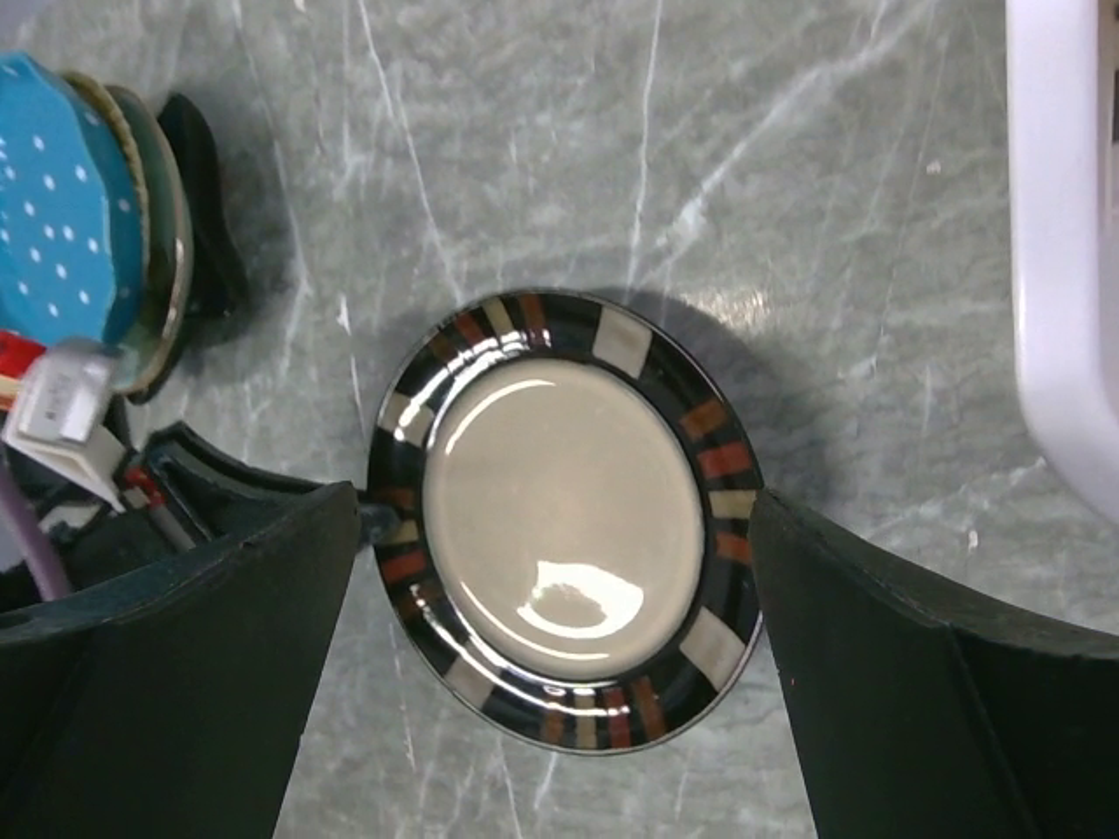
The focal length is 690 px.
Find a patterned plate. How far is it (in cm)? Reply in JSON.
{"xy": [616, 712], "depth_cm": 32.2}
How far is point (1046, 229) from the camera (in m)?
0.119
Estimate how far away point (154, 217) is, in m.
0.400
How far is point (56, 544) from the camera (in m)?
0.310
